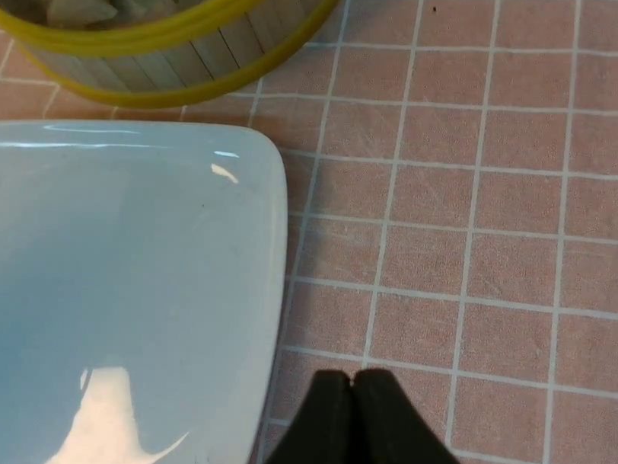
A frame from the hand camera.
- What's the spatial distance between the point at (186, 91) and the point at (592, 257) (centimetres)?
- 25.7 centimetres or so.
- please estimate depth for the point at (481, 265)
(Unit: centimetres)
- Roughly 37.6 centimetres from the viewpoint.
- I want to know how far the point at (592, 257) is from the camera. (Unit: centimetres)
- Somewhere near 36.5 centimetres.
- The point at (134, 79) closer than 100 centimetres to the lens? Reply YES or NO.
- YES.
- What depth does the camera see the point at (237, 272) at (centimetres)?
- The camera is 40.0 centimetres from the point at (237, 272).
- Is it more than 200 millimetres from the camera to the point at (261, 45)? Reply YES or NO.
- YES.
